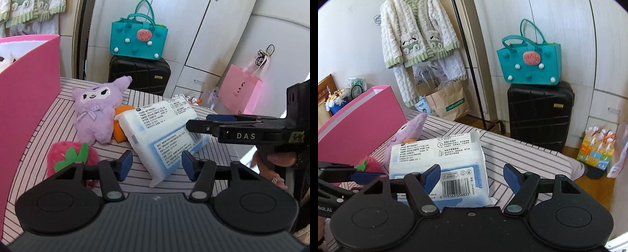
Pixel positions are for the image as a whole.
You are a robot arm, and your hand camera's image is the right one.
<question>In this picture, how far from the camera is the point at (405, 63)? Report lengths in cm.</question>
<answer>Looks like 83.4 cm.</answer>
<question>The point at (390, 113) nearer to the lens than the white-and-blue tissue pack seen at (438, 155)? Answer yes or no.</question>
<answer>no</answer>
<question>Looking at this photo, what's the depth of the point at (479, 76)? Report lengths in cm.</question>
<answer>Its depth is about 113.9 cm.</answer>
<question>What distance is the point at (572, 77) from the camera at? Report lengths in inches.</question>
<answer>24.5 in, roughly.</answer>
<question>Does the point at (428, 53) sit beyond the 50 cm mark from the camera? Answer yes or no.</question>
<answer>yes</answer>
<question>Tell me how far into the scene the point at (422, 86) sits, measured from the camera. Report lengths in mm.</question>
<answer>1344 mm or so.</answer>
